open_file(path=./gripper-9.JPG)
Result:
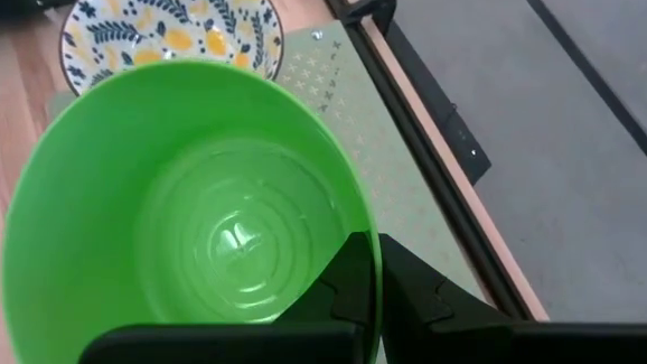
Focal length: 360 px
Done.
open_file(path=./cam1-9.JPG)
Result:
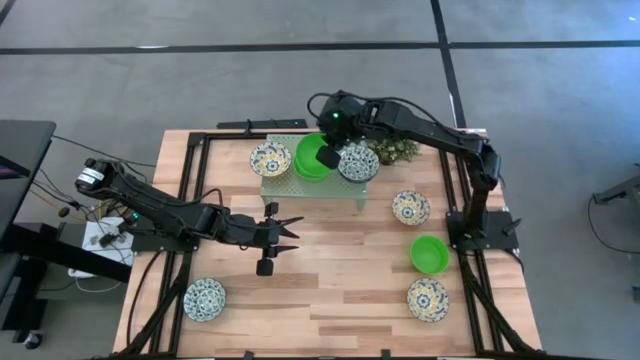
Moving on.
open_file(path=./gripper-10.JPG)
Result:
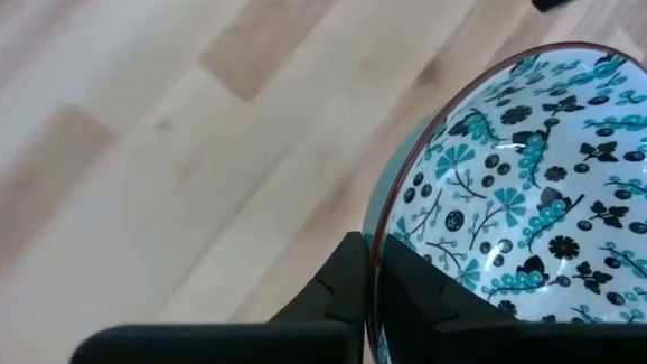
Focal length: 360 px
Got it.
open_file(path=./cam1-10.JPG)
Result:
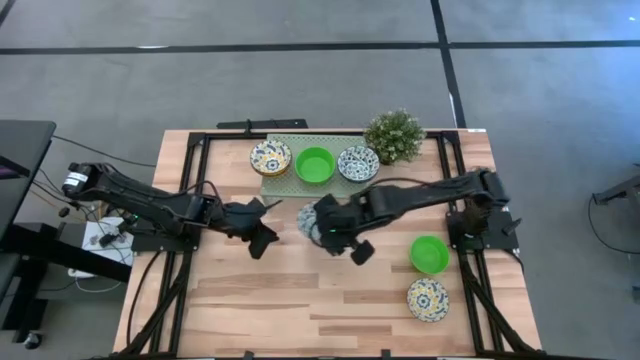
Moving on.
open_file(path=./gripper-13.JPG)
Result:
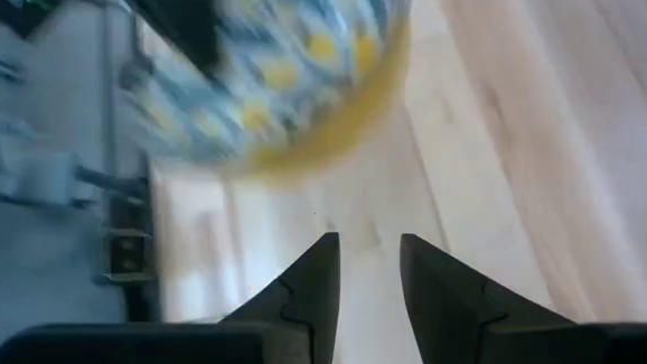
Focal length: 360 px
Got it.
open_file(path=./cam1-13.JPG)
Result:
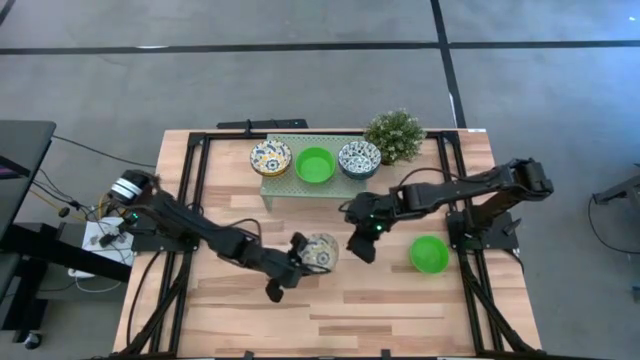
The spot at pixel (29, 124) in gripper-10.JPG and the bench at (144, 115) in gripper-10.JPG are seven centimetres apart.
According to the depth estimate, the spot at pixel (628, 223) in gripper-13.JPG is eighteen centimetres from the camera.
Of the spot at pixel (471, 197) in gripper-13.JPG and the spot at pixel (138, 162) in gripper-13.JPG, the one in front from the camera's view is the spot at pixel (471, 197) in gripper-13.JPG.
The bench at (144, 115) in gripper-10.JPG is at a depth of twenty-five centimetres.
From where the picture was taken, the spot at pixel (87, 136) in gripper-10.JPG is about twenty-four centimetres away.
